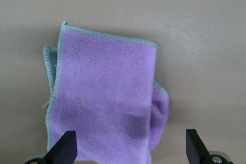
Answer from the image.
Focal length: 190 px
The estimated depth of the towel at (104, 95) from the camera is 8 in.
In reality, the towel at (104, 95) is 5 in wide.
